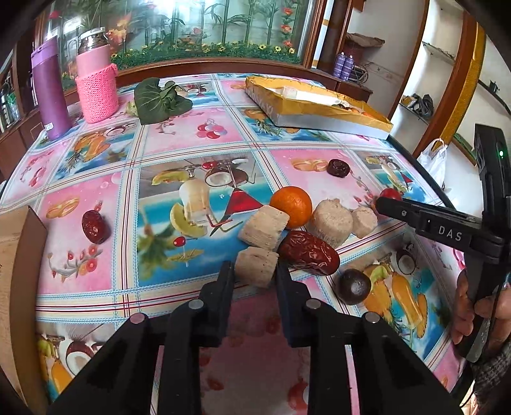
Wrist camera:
Next, the distance between the large red date at (309, 253) and the dark round fruit at (354, 286). I need it in inches. Digits only. 1.6
Next, the distance between the green leaf at (160, 101) and the pale cut chunk at (256, 266). I need it in inches. Digits only. 11.2
What's the actual width across the pale cut chunk? I need it in inches. Digits only. 0.9
